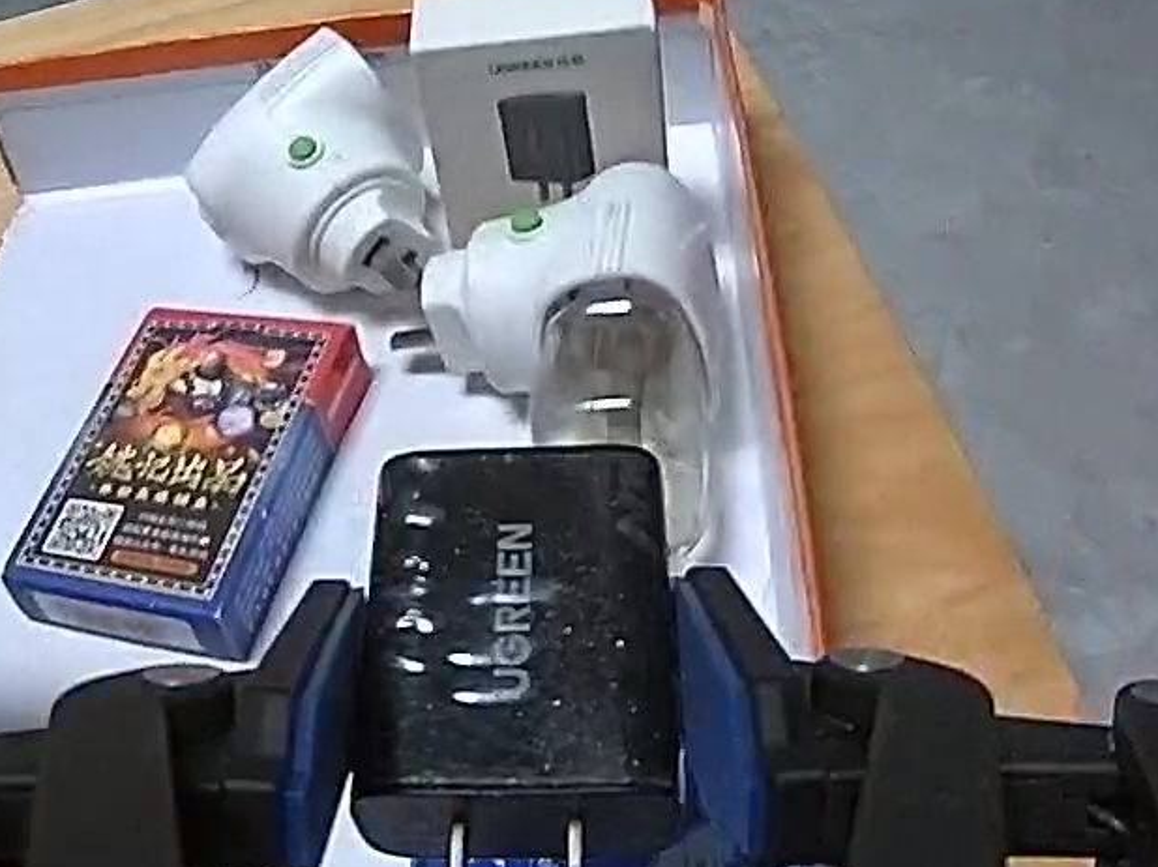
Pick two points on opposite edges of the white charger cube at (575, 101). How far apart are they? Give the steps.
Actual size ≈ 5.7 cm
Edge pixels: (424, 121), (662, 91)
Size in the image = √((662 - 424)² + (121 - 91)²) = 240 px
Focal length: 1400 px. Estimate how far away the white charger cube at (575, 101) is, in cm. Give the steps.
Depth = focal length × actual size / size in the image = 1400 × 5.7 / 240 = 33.2 cm
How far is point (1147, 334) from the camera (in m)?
0.833
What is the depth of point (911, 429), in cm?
31.5
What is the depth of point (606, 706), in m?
0.125
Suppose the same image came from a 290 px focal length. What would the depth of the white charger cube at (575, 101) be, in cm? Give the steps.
Depth = focal length × actual size / size in the image = 290 × 5.7 / 240 = 6.9 cm
